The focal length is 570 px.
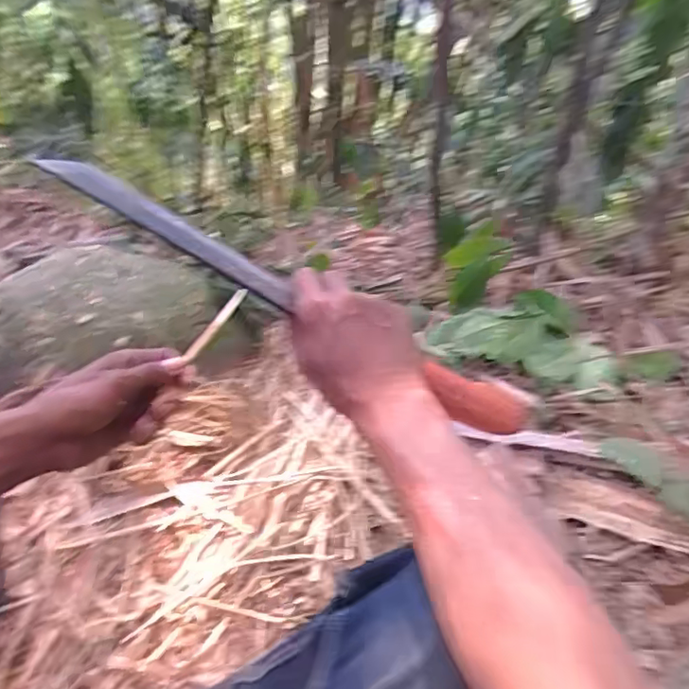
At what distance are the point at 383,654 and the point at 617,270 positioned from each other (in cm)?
130.7

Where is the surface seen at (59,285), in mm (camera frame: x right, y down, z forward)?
(-505, -105, 1012)

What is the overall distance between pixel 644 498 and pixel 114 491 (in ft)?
2.62

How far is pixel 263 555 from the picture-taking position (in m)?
0.77

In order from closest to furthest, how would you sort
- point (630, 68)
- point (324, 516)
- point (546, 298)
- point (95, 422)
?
point (95, 422)
point (324, 516)
point (546, 298)
point (630, 68)

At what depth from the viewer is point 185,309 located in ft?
3.35

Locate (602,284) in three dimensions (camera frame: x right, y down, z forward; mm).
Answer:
(617, -144, 1367)

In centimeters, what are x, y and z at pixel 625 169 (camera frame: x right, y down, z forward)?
(105.2, -65.5, 214.3)

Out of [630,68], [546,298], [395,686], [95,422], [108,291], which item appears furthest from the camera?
[630,68]

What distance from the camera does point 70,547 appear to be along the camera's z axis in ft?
2.55

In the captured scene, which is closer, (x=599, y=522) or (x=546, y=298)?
(x=599, y=522)

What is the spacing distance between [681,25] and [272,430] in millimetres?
1839

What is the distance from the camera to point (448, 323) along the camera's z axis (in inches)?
47.82

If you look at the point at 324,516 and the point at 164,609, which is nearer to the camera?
the point at 164,609

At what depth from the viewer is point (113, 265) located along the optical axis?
104.9cm

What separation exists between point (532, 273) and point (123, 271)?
927 mm

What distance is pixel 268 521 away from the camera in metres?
0.80

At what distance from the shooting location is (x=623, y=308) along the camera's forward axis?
1260 mm

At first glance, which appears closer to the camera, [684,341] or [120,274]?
[120,274]

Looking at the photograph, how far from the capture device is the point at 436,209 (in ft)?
6.68

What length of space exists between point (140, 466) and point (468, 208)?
5.010ft

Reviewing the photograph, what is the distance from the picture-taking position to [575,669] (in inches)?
8.52

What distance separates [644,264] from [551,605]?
1.33 metres
